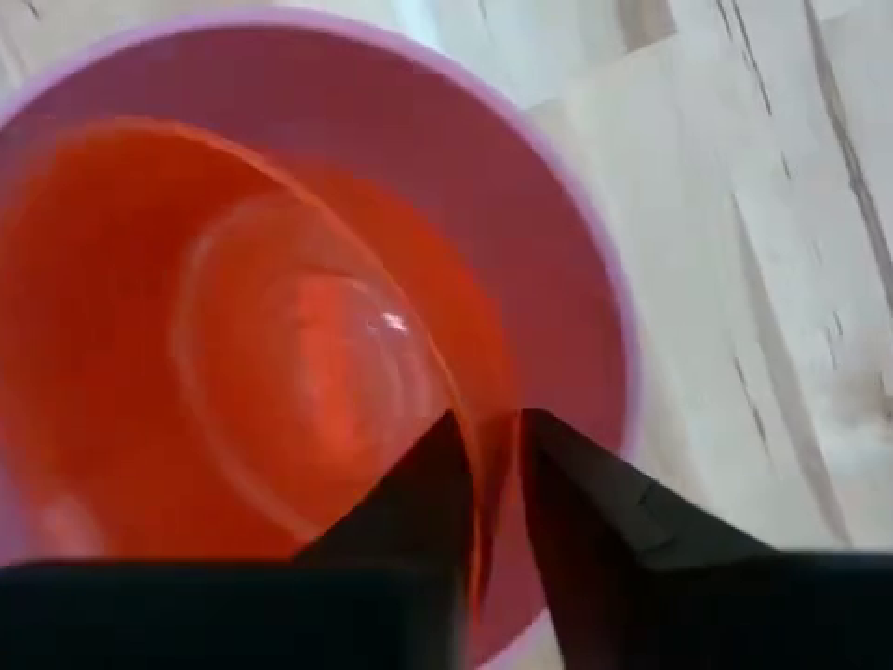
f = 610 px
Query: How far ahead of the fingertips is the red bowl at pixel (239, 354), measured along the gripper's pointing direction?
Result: ~0.047 m.
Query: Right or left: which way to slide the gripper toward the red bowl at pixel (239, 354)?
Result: Left.
